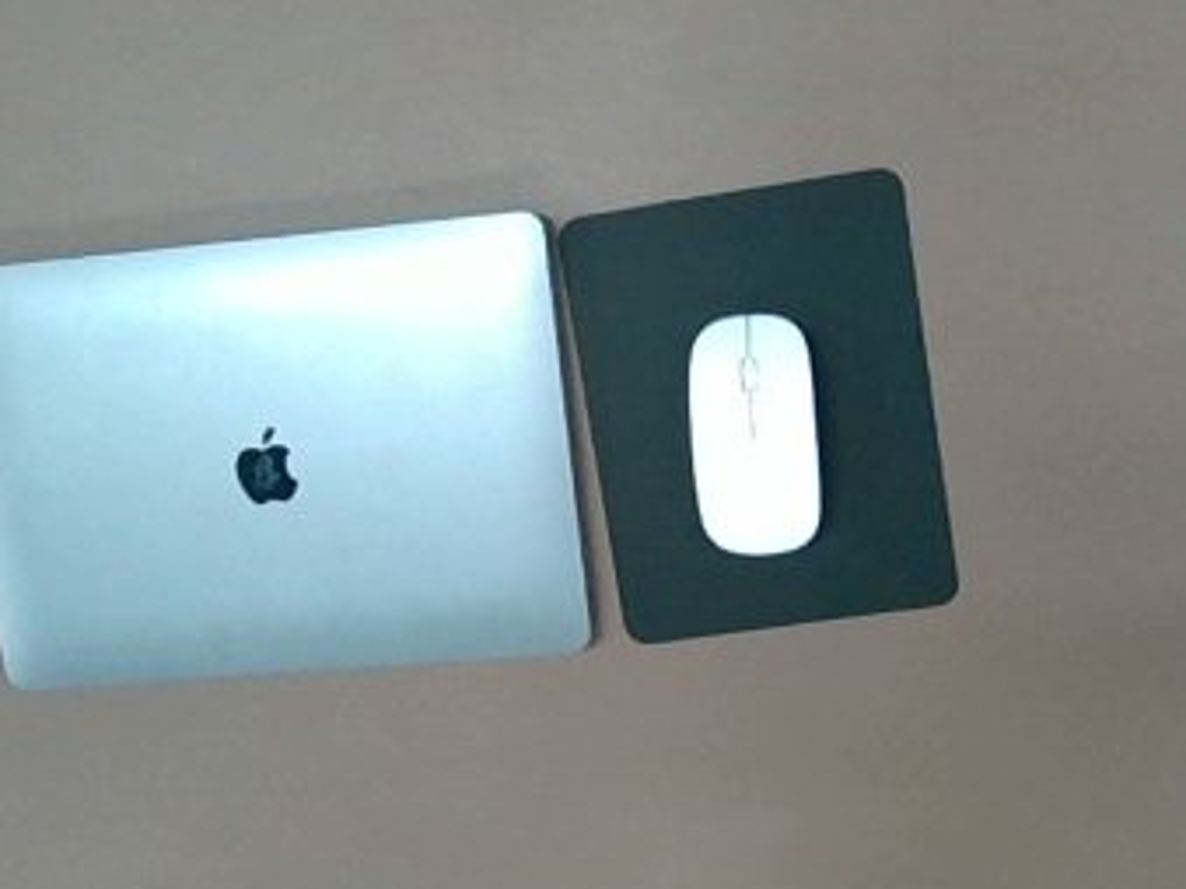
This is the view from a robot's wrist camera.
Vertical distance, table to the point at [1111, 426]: 0.0 inches.
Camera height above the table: 25.3 inches.
